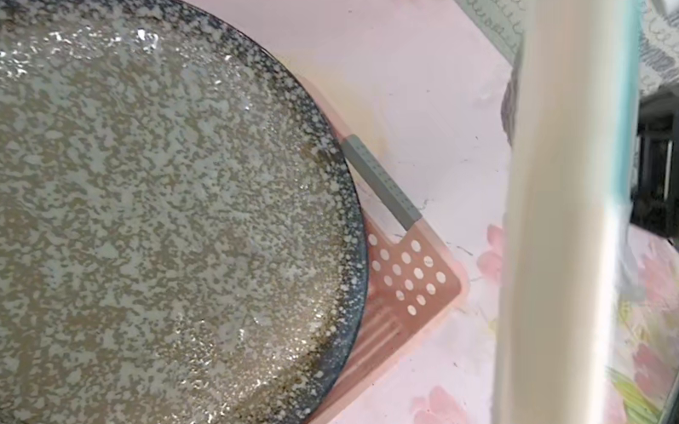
The striped plate near x=562, y=223 — depth?
[A] 8.5 centimetres [B] 5.6 centimetres
Answer: B
What's the depth to the speckled plate near x=96, y=235?
[A] 36.4 centimetres [B] 24.1 centimetres [C] 55.1 centimetres
Answer: A
Which one is less deep in the scene, the spot at x=673, y=375 or the spot at x=205, y=342?
[A] the spot at x=673, y=375 [B] the spot at x=205, y=342
Answer: B
What's the distance from my viewpoint to the spot at x=350, y=265?
[A] 21.0 centimetres [B] 95.5 centimetres [C] 44.8 centimetres [D] 203.4 centimetres
Answer: C
Can you tell how far the spot at x=165, y=316 is from the camera?
[A] 17.5 centimetres [B] 25.6 centimetres [C] 37.5 centimetres [D] 54.8 centimetres
Answer: C
The spot at x=494, y=40 — depth?
[A] 28.6 centimetres [B] 16.5 centimetres [C] 49.4 centimetres [D] 85.6 centimetres
Answer: D
